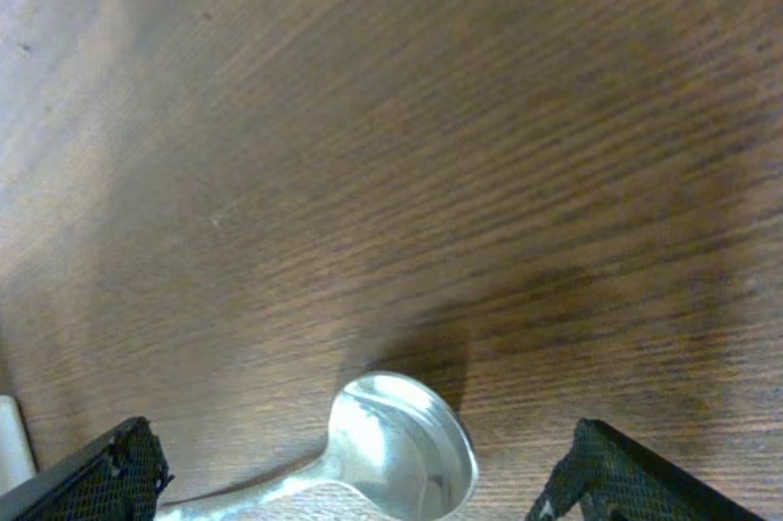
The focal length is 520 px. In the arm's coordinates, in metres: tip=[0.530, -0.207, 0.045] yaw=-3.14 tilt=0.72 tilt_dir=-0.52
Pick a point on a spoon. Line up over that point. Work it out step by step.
Spoon: at (399, 454)
Going straight down, the gripper lands at: (468, 381)
Error right in the image: about -0.014 m
Error up in the image: about -0.020 m
Image right, in the arm's axes = (cos(yaw), sin(yaw)) = (cos(-3.14), sin(-3.14)) = (-1.000, -0.002)
Image up, in the arm's axes = (-sin(yaw), cos(yaw)) = (0.002, -1.000)
Move = error right * image right + error up * image up = -0.014 * (-1.000, -0.002) + (-0.020) * (0.002, -1.000) = (0.014, 0.020) m
New position = tip + move = (0.530, -0.207) + (0.014, 0.020) = (0.544, -0.187) m
Length of the move = sqrt(0.014^2 + 0.020^2) = 0.024 m
Lined up before the move (within 0.02 m)? 0.024 >= 0.02, so no
